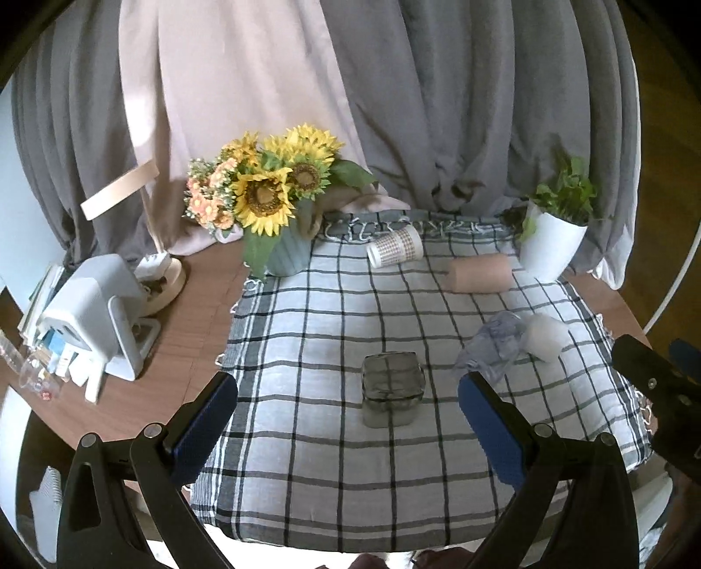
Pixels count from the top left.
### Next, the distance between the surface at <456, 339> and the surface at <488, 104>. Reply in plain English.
Looks like 43.7 cm.

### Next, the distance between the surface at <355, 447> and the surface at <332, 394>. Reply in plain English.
Looks like 7.9 cm.

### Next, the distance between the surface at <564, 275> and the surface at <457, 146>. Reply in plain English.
Looks like 38.9 cm.

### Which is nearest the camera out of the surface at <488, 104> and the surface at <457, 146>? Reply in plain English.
The surface at <488, 104>, it seems.

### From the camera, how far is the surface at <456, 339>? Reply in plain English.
38.5 cm from the camera.

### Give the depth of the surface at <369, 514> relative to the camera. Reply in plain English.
Somewhere near 22.1 cm.

